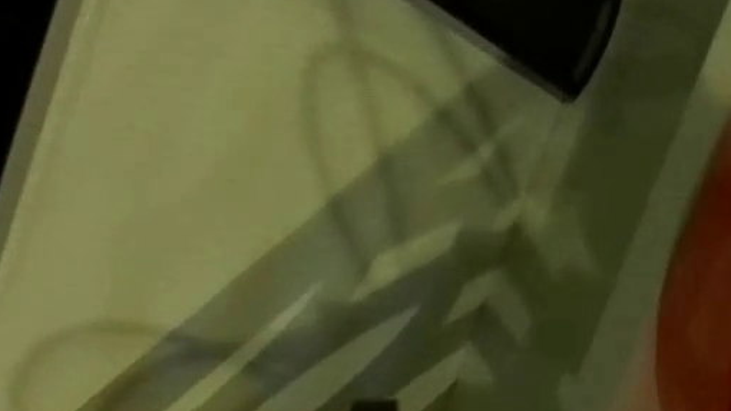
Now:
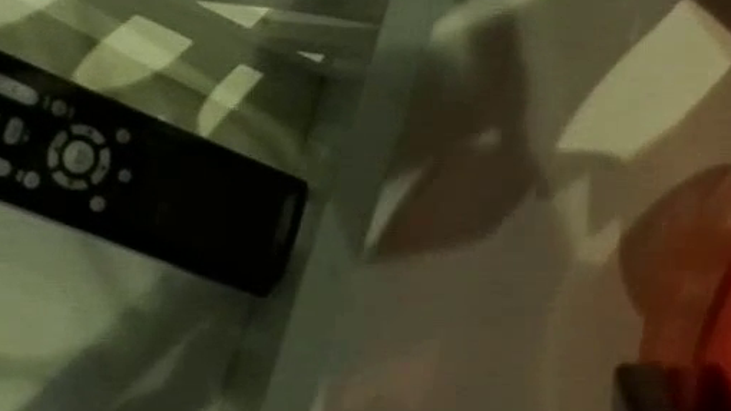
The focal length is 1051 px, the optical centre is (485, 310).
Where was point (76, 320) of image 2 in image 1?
[417, 97]
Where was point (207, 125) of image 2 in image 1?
out of view
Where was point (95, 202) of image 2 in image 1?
out of view
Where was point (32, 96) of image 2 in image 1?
out of view
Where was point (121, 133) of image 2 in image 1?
out of view
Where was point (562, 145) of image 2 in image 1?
out of view
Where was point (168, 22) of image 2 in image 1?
out of view
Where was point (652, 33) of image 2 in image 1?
out of view
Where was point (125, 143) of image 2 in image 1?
out of view
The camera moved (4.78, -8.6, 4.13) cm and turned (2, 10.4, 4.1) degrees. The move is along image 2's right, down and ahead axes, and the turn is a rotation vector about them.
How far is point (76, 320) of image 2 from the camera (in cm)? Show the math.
Match in image 1: (417, 97)
Lens distortion: small
Without the rotation = (417, 97) rotated by (-2, -10.4, -4.1) degrees = (208, 142)
Shift in y = 142 - 320 = -178 px
Pixels from centre = 142 - 310 = -168 px
Depth = (focal length × move down - pixels from centre × move ahead) / shift = (1051 × (-8.6) - (-168) × 4.13) / (-178) = (-9038.6 - (-693.84)) / (-178) = -8344.76 / (-178) = 46.9 cm
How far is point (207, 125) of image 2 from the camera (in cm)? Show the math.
Match in image 1: out of view, so can't triangulate
Depth by eye ≈ 49.1 cm
